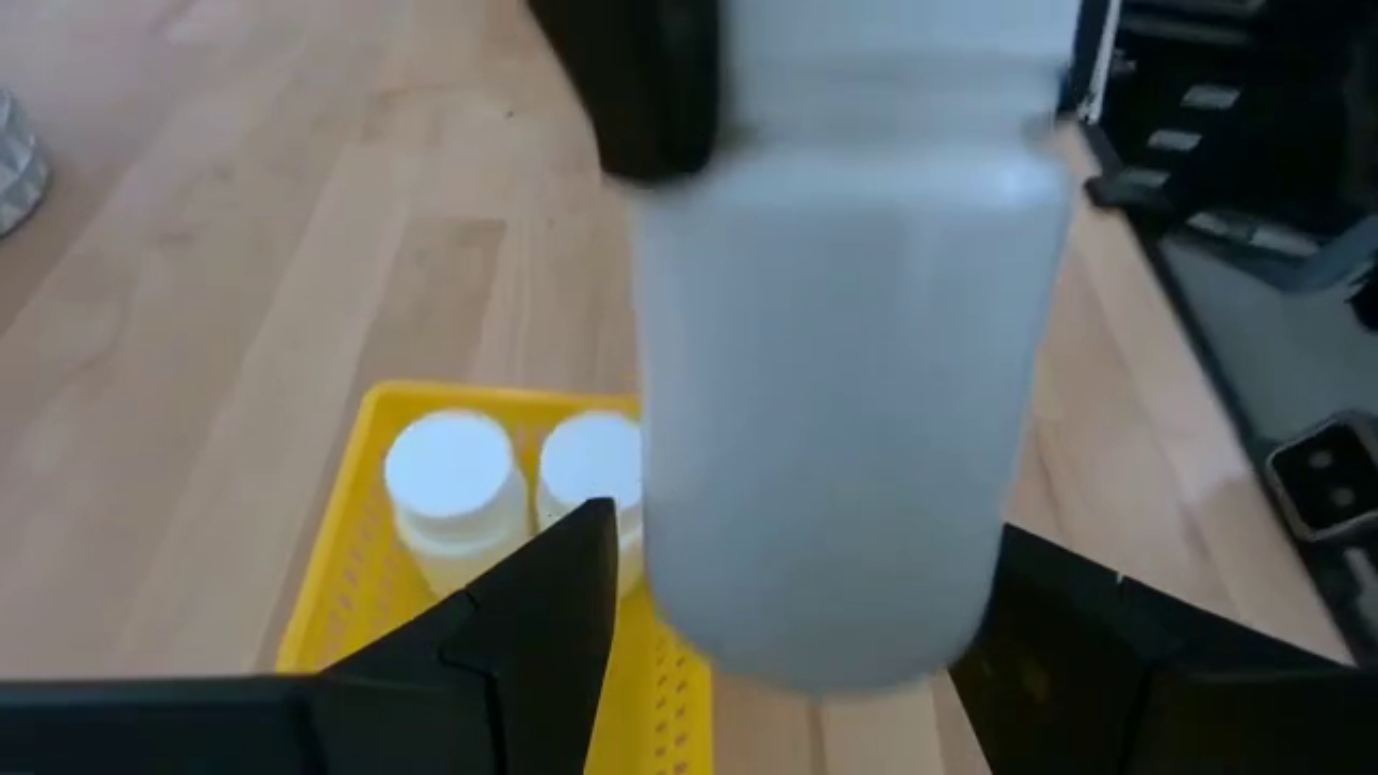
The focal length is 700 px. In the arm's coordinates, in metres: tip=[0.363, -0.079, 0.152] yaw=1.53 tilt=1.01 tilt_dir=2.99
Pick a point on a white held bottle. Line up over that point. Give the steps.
White held bottle: at (851, 369)
Going straight down, the gripper lands at: (759, 516)
Error right in the picture ~ -0.007 m (as if seen from straight overhead; perspective puts the point's pixel right of the landing spot)
Error up in the picture ~ -0.016 m (as if seen from straight overhead; perspective puts the point's pixel above the landing spot)
Picture right, in the arm's axes = (cos(yaw), sin(yaw)) = (cos(1.53), sin(1.53)) = (0.041, 0.999)
Picture up, in the arm's axes = (-sin(yaw), cos(yaw)) = (-0.999, 0.041)
Move = error right * picture right + error up * picture up = -0.007 * (0.041, 0.999) + (-0.016) * (-0.999, 0.041) = (0.016, -0.008) m
Goal = tip + move = (0.363, -0.079) + (0.016, -0.008) = (0.379, -0.087) m
Length of the move = sqrt(0.016**2 + (-0.008)**2) = 0.018 m
Lined up to begin with (within 0.02 m)? 0.018 < 0.02, so yes
